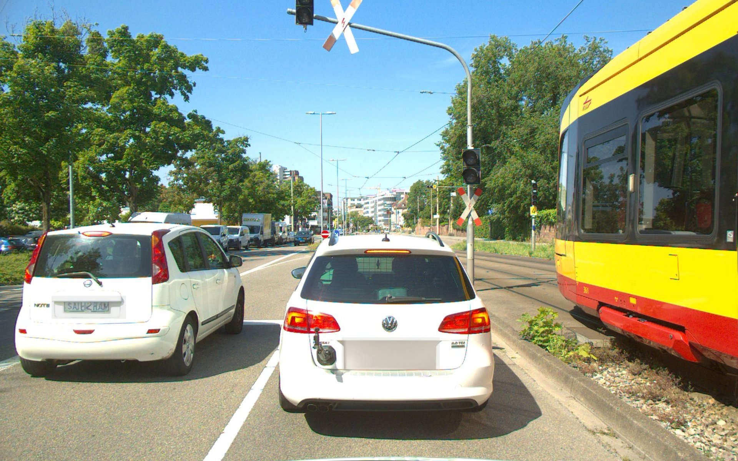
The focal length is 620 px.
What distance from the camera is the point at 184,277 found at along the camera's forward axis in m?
6.46

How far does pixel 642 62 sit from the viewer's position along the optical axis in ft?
21.2

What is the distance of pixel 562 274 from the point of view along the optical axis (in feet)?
30.5

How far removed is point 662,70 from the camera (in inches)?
240

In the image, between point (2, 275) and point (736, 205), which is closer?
point (736, 205)

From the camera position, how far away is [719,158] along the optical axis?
19.6ft

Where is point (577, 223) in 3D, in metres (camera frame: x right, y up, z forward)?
(2.80, 0.05, 8.56)

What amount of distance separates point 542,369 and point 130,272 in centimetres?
435

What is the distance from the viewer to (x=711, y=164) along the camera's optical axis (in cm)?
511

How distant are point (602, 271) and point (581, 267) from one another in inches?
27.5

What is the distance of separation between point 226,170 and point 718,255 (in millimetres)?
53760

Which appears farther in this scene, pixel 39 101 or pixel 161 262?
pixel 39 101

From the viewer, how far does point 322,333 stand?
4.45 metres

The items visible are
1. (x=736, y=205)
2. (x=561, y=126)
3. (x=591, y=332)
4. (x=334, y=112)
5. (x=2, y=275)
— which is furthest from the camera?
(x=334, y=112)

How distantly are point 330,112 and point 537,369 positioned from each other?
4328 cm

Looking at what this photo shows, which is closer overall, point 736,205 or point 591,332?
point 736,205

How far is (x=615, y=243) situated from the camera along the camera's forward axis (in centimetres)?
714

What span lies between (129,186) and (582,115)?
32038 mm

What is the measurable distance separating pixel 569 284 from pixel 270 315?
5.18 m

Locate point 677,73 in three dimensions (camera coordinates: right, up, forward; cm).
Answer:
(285, 138, 585)

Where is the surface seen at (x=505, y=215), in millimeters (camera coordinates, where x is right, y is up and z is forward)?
(11569, 956, 55084)

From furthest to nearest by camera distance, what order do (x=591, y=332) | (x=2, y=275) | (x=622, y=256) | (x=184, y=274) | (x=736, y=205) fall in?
(x=2, y=275) → (x=591, y=332) → (x=622, y=256) → (x=184, y=274) → (x=736, y=205)

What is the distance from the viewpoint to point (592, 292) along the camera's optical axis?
26.1ft
